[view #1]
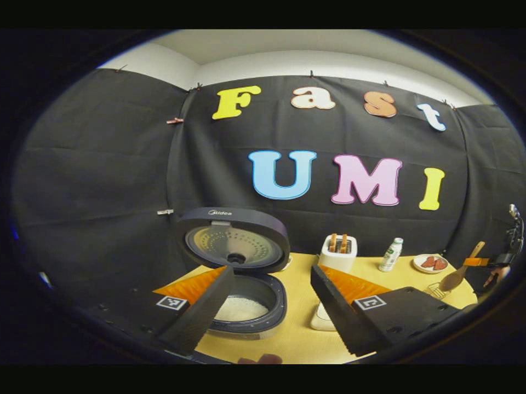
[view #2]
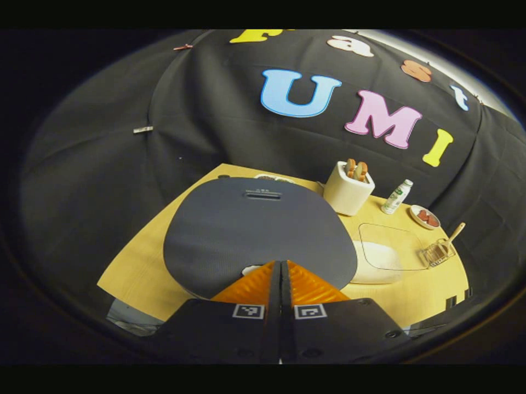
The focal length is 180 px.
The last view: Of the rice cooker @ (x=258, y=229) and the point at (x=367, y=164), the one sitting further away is the point at (x=367, y=164).
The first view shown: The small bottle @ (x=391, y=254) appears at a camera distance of 20 inches.
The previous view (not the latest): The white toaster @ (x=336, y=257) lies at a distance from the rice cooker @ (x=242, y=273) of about 13 inches.
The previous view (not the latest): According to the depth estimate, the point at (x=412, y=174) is 24 inches from the camera.
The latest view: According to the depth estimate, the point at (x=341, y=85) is 21 inches from the camera.
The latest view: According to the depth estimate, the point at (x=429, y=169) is 23 inches from the camera.
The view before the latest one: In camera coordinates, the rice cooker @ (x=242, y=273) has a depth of 16 inches.
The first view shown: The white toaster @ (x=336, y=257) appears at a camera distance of 21 inches.
